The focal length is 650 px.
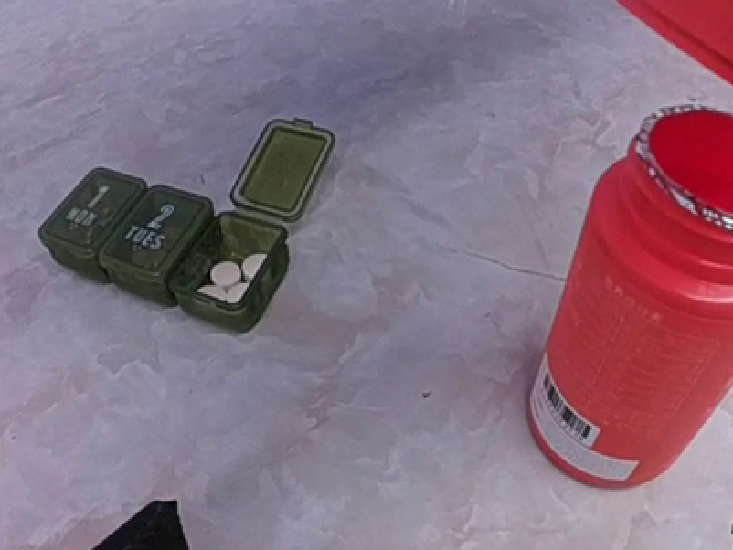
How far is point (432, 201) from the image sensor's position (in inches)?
10.27

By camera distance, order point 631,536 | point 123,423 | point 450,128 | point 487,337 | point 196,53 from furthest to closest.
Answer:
point 196,53 > point 450,128 > point 487,337 > point 123,423 > point 631,536

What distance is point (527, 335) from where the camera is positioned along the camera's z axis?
21.5cm

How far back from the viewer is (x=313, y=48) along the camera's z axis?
0.349m

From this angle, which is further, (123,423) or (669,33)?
(123,423)

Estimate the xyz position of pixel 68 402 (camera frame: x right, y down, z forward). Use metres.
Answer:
(-0.099, 0.043, 0.197)

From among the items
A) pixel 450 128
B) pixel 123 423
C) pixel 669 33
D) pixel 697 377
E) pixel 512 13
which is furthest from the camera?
pixel 512 13

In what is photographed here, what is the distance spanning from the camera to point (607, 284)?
0.125 m

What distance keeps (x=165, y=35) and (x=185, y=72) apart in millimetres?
53

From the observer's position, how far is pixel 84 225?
0.708 ft

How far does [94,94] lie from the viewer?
0.320m

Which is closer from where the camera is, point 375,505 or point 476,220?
point 375,505

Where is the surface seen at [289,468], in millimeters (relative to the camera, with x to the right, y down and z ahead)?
(-23, 56, 183)

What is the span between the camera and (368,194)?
26.4 cm

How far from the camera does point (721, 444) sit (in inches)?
7.14

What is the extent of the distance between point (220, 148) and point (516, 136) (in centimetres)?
13.7

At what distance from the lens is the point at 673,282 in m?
0.114

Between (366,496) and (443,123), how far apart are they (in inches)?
7.29

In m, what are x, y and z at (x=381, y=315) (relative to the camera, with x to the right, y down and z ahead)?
(0.005, 0.014, 0.222)

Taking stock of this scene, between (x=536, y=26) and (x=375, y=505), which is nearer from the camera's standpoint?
(x=375, y=505)

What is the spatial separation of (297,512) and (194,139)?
18.4 centimetres

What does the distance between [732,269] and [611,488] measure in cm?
9.0

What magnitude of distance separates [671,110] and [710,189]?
0.068ft
